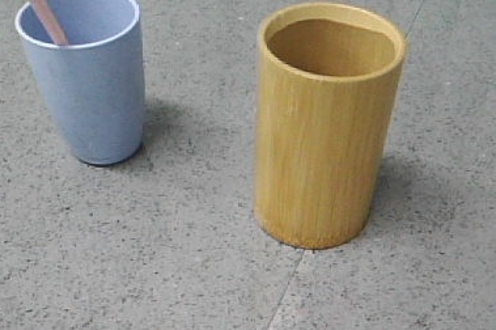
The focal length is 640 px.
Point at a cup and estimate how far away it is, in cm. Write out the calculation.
Position in the image: (87, 71)
Edges: (36, 80), (143, 70)
Apparent size = √((143 − 36)² + (80 − 70)²) = 107 px
True size ≈ 6.9 cm
Distance from the camera = focal length × true size / apparent size = 640 × 6.9 / 107 = 41.3 cm
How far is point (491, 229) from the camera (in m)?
0.441
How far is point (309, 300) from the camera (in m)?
0.398
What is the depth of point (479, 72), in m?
0.571
